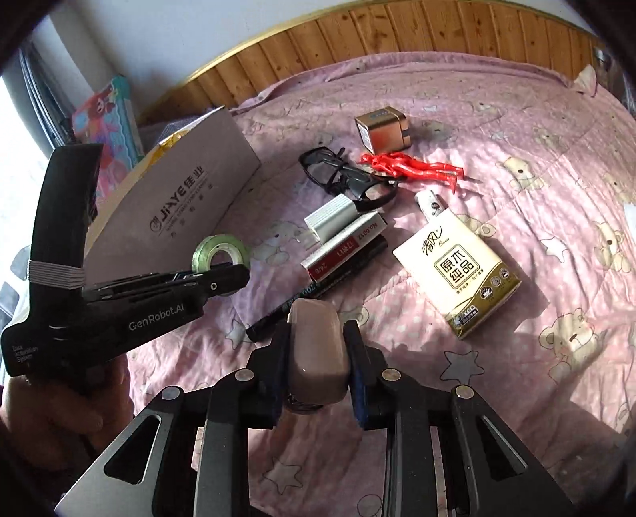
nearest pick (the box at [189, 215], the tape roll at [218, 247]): the tape roll
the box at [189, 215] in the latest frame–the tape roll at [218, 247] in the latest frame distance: 5.6 in
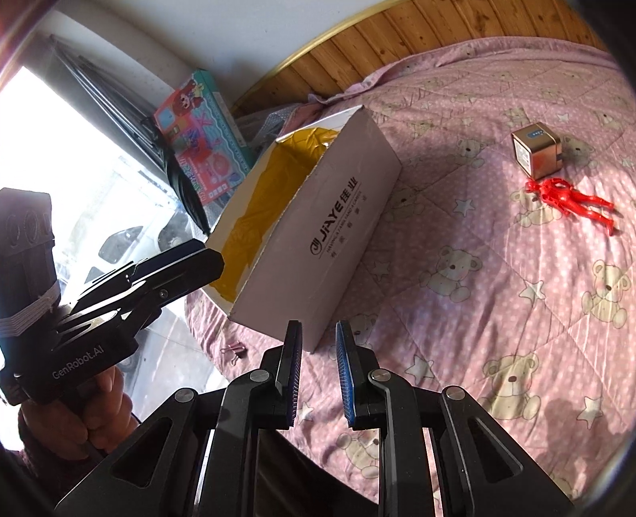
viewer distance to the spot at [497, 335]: 6.3 in
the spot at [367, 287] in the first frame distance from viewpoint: 7.2 in
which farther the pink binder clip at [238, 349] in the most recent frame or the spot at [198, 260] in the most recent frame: the pink binder clip at [238, 349] in the most recent frame
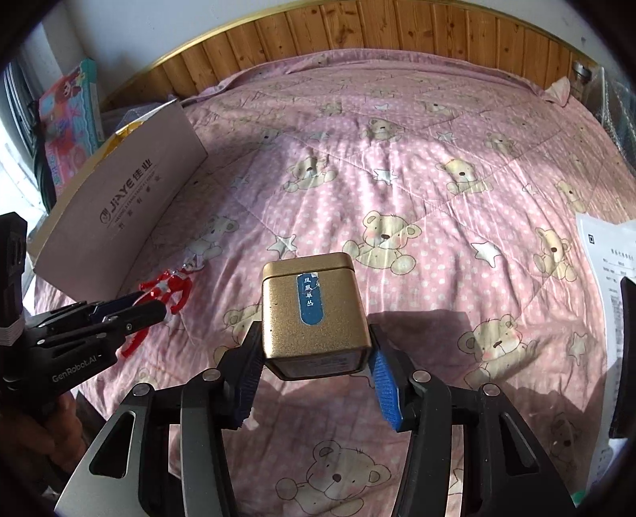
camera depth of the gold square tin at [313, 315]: 4.0 in
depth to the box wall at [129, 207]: 9.5 in
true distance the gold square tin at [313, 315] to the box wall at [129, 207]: 11.4 in
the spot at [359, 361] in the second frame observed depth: 3.5 in
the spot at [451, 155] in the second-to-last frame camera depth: 11.6 in
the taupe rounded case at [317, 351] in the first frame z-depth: 3.8 in
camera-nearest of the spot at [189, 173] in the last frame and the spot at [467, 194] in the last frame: the spot at [467, 194] in the last frame
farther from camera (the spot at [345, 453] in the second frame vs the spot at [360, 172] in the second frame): the spot at [360, 172] in the second frame
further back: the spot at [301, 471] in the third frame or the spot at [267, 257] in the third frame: the spot at [267, 257] in the third frame
